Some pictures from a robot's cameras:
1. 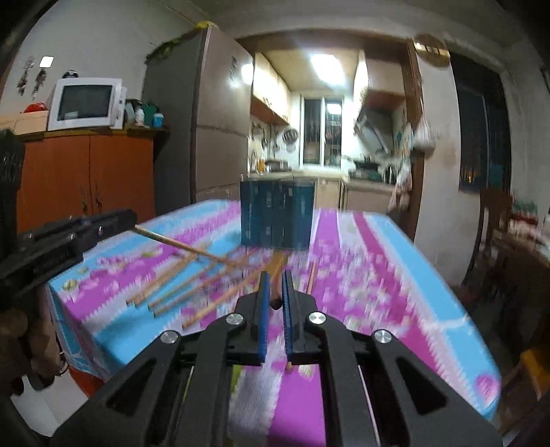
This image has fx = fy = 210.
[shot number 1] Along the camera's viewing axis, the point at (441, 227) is 127.6cm out.
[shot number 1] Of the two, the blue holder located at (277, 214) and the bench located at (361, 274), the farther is the blue holder.
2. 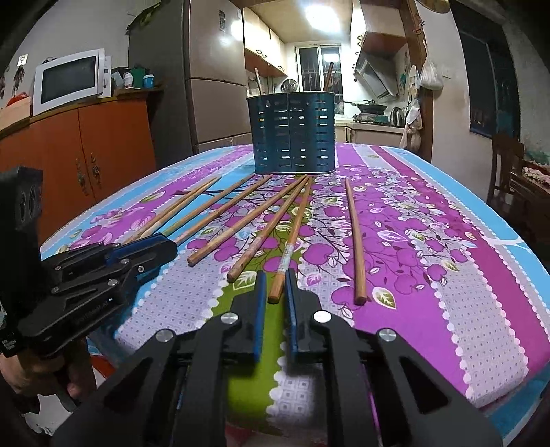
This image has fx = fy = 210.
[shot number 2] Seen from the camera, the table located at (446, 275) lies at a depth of 11.5cm.
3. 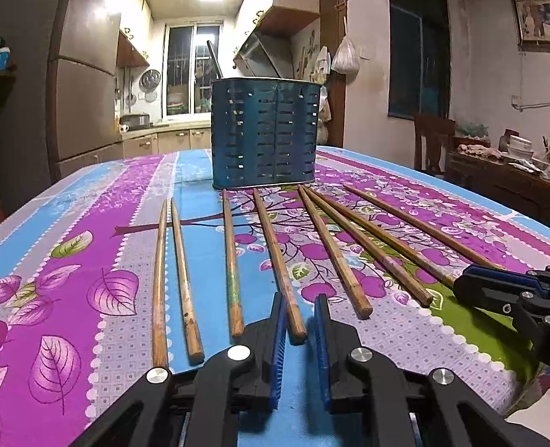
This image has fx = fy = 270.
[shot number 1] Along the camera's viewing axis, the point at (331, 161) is 357.7cm out.
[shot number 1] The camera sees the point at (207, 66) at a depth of 85.9cm.
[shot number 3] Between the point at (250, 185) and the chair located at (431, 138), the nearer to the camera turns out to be the point at (250, 185).
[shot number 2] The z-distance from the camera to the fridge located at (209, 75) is 86.3cm.
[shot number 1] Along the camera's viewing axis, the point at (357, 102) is 211.6cm out.
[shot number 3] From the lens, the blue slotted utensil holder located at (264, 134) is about 32.2cm away.
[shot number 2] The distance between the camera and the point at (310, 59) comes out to 273.8cm.
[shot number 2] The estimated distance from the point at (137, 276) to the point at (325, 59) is 399.6cm.
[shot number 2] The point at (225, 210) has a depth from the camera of 23.9cm.
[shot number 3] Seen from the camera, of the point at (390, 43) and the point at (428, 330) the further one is the point at (390, 43).
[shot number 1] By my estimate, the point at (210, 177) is 111.9cm from the camera.
